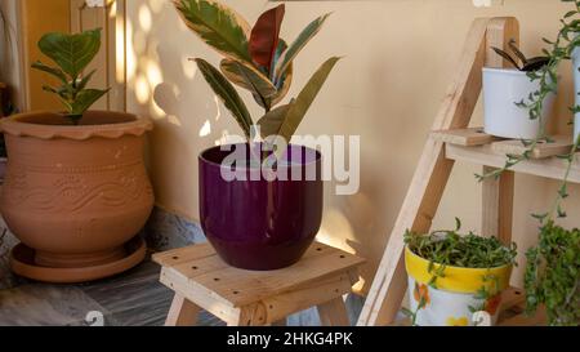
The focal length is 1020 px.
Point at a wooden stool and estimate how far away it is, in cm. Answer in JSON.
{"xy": [257, 288], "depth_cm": 168.3}
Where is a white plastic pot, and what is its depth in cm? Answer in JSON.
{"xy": [507, 107], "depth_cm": 144.6}
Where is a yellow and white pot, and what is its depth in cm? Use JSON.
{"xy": [454, 293], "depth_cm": 144.8}
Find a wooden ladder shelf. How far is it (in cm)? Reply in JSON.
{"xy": [441, 166], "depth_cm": 152.3}
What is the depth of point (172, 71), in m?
2.515
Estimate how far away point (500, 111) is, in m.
1.453
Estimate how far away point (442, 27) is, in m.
1.772
